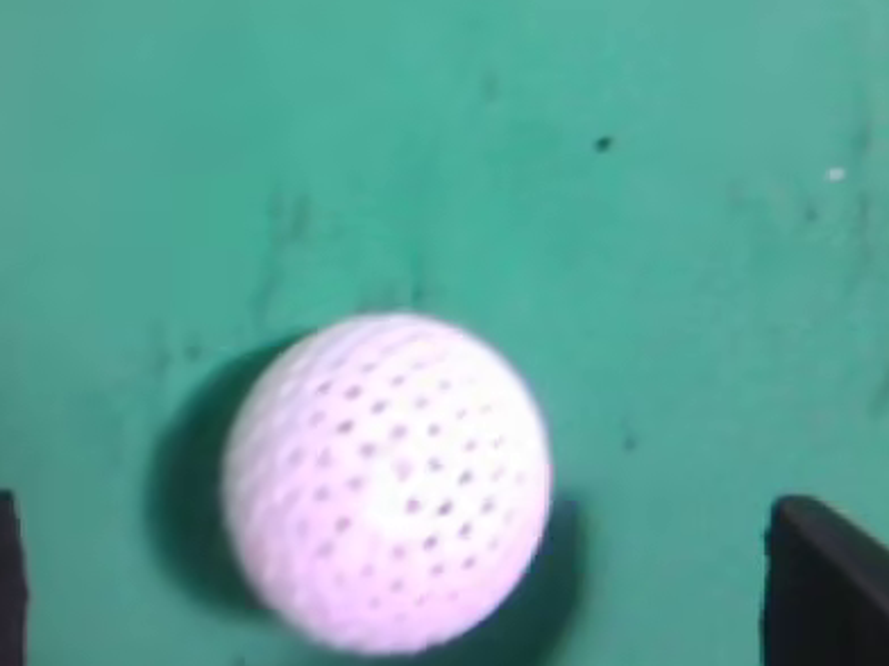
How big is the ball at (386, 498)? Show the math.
Real span ≈ 4.2 cm
Opposite edges: (386, 313), (386, 653)
Apparent span = 653 - 313 = 340 px
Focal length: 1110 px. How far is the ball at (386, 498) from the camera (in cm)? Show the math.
Distance from the camera = focal length * real span / apparent span = 1110 * 4.2 / 340 = 13.7 cm
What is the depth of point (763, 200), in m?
0.155
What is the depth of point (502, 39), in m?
0.151
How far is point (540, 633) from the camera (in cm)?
17.1
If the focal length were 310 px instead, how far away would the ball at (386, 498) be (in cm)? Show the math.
Distance from the camera = focal length * real span / apparent span = 310 * 4.2 / 340 = 3.8 cm
